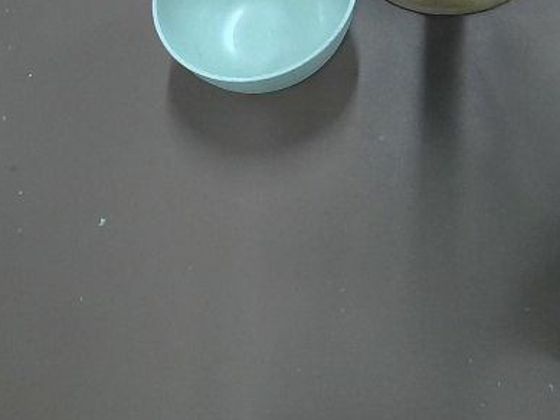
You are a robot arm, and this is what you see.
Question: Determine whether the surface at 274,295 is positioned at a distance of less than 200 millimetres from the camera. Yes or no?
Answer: no

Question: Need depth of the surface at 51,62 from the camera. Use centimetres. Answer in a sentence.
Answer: The surface at 51,62 is at a depth of 50.1 centimetres.

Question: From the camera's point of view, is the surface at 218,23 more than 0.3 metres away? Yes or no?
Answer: yes

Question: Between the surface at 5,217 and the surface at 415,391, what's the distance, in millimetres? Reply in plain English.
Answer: Straight-line distance, the surface at 5,217 to the surface at 415,391: 300 millimetres.

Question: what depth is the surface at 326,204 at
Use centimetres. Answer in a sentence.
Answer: The distance between the lens and the surface at 326,204 is 42.4 centimetres.

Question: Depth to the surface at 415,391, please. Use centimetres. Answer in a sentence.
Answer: Along the camera's viewing axis, the surface at 415,391 is 38.2 centimetres out.

